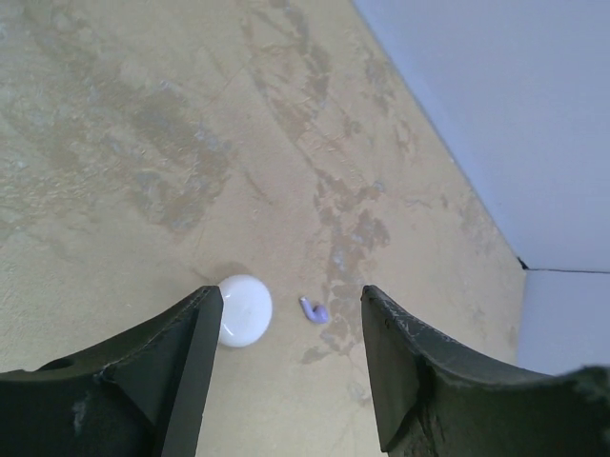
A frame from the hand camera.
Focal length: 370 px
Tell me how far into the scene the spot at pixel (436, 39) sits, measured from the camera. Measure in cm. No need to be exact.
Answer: 41cm or so.
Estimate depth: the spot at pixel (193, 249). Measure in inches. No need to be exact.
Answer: That's 10in.
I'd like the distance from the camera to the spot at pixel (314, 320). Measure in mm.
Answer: About 319mm.
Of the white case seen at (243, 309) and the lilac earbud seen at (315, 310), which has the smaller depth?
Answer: I'd say the white case.
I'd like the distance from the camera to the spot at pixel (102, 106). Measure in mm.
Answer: Roughly 209mm.
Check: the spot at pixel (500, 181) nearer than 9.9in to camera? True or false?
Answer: False.
